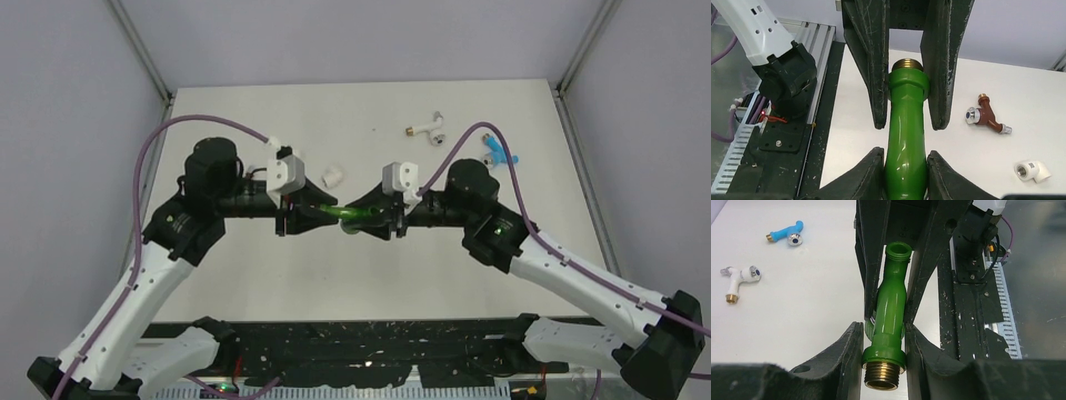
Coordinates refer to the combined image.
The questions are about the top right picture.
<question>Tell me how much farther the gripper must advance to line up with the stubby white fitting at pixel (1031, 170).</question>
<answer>16.4 cm</answer>
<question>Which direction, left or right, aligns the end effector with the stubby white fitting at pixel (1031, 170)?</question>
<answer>right</answer>
